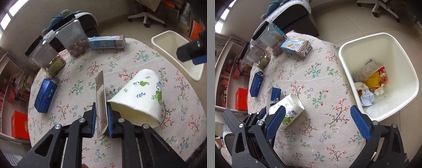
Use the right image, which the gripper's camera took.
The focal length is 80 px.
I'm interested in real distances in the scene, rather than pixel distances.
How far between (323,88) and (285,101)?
0.10 meters

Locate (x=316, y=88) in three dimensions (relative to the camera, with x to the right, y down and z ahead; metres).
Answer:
(-0.005, 0.010, 0.207)

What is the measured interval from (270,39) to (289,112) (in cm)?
27.3

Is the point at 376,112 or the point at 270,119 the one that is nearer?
the point at 270,119

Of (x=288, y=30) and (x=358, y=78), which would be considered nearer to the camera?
(x=358, y=78)

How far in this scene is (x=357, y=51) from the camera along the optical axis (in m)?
0.22

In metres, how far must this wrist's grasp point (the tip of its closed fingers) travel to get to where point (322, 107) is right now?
0.06

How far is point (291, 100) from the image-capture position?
0.17 metres

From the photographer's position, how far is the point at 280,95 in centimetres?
24.1

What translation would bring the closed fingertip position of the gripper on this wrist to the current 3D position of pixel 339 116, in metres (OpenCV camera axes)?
(0.047, 0.035, 0.038)

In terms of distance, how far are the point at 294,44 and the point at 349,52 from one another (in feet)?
0.61

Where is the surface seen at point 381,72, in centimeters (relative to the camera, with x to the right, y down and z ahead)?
(29.4, -5.7, 28.8)

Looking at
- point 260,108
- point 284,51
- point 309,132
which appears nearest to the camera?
point 309,132

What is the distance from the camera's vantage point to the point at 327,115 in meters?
0.18

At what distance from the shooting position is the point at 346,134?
5.85 inches

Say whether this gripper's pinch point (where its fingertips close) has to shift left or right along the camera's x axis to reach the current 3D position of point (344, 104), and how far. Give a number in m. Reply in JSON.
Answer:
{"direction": "right", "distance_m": 0.057}

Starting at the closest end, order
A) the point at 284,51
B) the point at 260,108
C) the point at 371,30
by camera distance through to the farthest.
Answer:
the point at 284,51 → the point at 260,108 → the point at 371,30

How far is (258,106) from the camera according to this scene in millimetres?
311

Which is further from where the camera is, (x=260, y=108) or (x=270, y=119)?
(x=260, y=108)

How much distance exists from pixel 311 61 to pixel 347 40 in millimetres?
435

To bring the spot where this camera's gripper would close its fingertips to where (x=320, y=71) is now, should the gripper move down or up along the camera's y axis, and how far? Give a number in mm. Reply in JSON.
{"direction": "up", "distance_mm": 71}

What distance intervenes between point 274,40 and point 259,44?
65mm

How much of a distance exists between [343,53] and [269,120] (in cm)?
22.3

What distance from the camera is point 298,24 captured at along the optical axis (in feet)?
1.43

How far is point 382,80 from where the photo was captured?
291 millimetres

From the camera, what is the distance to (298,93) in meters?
0.23

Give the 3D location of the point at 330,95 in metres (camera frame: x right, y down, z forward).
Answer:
(0.028, 0.026, 0.187)
